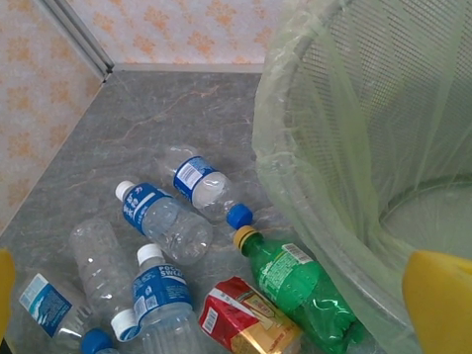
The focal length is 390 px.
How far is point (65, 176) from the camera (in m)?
0.697
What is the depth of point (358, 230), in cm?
36.8
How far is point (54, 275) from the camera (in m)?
0.517
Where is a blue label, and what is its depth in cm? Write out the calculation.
Location: (159, 287)
Endpoints: (134, 301), (185, 281)
Size in pixels = sqrt((185 - 134)^2 + (301 - 281)^2) = 55 px
Real size ≈ 6.0 cm
Distance from the camera = focal length * real size / size in pixels = 390 * 6.0 / 55 = 42.5 cm
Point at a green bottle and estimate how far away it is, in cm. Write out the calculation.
Location: (289, 277)
Endpoints: (240, 227), (354, 341)
Size in pixels = sqrt((354 - 240)^2 + (341 - 227)^2) = 161 px
Real size ≈ 16.0 cm
Distance from the camera = focal length * real size / size in pixels = 390 * 16.0 / 161 = 38.8 cm
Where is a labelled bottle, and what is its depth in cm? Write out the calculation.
Location: (181, 232)
Endpoints: (147, 237), (176, 200)
Size in pixels = sqrt((176 - 147)^2 + (237 - 200)^2) = 47 px
Real size ≈ 5.8 cm
Distance from the camera = focal length * real size / size in pixels = 390 * 5.8 / 47 = 48.1 cm
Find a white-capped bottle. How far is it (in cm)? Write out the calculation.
Location: (170, 333)
Endpoints: (136, 315), (191, 300)
Size in pixels = sqrt((191 - 136)^2 + (315 - 300)^2) = 57 px
Real size ≈ 6.0 cm
Distance from the camera = focal length * real size / size in pixels = 390 * 6.0 / 57 = 41.1 cm
